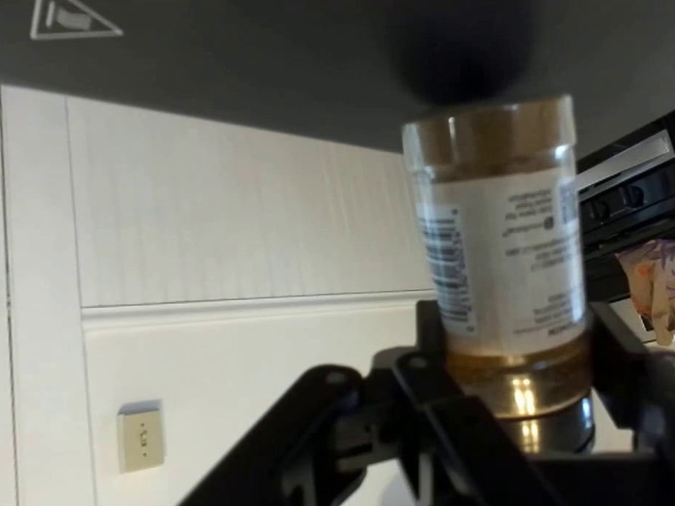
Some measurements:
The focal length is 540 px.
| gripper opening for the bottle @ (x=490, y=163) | 3.9 cm. |
